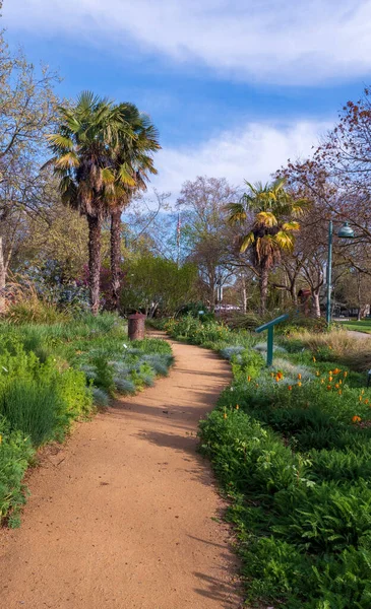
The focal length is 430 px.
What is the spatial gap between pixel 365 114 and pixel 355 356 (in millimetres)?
6298

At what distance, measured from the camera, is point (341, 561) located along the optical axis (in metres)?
2.49

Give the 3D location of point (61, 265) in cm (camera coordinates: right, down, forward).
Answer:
(-547, -173, 1905)

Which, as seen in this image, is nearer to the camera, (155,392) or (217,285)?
(155,392)

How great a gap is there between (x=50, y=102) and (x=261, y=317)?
36.1ft

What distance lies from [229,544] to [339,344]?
8814mm

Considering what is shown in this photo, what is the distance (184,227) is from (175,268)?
11465 mm

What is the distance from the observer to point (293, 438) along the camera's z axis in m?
4.38

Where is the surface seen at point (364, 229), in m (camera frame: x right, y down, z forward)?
(5.82, -2.43, 14.05)

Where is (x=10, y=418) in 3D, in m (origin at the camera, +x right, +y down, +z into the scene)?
(-1.62, 1.06, 4.00)

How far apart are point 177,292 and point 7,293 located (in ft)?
29.2

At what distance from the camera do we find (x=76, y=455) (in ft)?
14.1

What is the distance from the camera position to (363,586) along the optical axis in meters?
2.20

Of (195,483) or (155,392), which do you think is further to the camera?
(155,392)

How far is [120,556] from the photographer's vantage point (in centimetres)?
268

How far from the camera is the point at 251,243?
60.6ft

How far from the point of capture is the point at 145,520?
10.3 feet

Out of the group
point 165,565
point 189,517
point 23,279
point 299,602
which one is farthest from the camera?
point 23,279

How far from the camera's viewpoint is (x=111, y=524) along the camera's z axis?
3.06m

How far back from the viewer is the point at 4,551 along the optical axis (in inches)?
107

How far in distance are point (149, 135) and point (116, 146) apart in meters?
2.30

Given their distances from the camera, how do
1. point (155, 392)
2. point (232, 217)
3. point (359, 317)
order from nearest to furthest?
point (155, 392)
point (232, 217)
point (359, 317)

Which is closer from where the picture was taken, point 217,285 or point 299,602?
point 299,602
